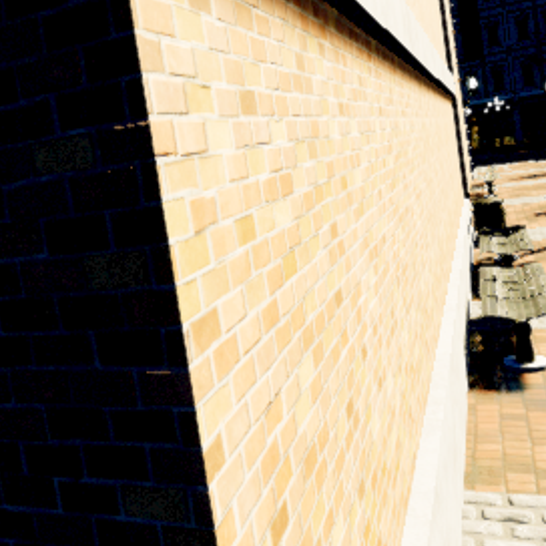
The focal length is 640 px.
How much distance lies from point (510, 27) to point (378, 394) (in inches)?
1833

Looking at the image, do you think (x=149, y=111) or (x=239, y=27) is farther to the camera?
(x=239, y=27)

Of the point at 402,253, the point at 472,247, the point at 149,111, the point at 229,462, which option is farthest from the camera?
the point at 472,247

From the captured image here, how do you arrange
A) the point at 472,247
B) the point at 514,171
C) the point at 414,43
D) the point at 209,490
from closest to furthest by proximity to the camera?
the point at 209,490, the point at 414,43, the point at 472,247, the point at 514,171

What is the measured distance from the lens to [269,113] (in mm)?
1678

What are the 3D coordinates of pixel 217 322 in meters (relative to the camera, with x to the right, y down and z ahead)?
(-0.11, 0.09, 1.25)

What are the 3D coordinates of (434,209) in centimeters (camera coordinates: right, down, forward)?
(156, -65, 658)

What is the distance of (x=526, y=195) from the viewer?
68.3 feet

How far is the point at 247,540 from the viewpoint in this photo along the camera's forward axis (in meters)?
1.31

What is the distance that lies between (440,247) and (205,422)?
592 centimetres

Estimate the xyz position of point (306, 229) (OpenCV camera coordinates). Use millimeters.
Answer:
(89, -132, 1920)

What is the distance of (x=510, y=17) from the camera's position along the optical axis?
43.3 meters

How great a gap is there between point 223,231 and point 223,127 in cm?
23

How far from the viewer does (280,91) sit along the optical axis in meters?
1.79

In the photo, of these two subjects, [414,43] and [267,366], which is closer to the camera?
[267,366]

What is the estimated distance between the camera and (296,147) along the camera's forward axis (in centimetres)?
189

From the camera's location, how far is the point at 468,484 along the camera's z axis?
5.02 m

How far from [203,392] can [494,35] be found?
48.0 metres

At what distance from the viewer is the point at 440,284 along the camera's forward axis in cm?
630

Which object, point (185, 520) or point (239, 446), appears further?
point (239, 446)

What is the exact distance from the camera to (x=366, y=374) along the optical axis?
2.57 metres

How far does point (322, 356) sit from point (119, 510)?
34.6 inches

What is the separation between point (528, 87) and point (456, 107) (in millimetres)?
26251
